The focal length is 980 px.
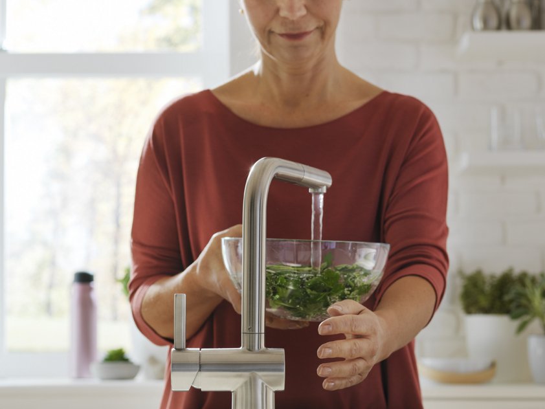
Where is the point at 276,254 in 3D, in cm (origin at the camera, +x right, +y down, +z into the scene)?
(1, 6, 125)

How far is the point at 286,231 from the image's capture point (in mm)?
1711

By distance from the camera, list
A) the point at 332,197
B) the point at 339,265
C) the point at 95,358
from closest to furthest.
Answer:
the point at 339,265, the point at 332,197, the point at 95,358

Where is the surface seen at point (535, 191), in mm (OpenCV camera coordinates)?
(825, -42, 3075)

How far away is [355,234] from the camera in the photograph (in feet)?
5.56

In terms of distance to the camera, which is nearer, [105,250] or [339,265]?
[339,265]

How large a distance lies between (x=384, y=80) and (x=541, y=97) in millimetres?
507

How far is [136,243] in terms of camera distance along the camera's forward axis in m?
1.72

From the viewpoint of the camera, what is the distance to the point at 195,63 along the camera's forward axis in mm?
3188

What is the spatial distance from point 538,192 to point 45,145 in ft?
5.23

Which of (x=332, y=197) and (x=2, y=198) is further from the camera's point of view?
(x=2, y=198)

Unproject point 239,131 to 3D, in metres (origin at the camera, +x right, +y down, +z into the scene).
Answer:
(-0.06, -0.13, 1.79)

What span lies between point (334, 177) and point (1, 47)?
6.02 feet

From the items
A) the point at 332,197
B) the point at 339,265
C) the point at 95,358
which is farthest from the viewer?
the point at 95,358

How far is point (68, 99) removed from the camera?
3.22m

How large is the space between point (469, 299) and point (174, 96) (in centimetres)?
115

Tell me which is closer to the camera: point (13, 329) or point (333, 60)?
point (333, 60)

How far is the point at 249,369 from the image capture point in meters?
1.13

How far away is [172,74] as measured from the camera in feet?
10.4

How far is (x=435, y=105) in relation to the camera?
3.08 metres

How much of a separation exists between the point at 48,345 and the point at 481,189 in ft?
4.83

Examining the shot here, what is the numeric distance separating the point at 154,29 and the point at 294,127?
1.61 m

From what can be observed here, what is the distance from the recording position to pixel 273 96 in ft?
5.98
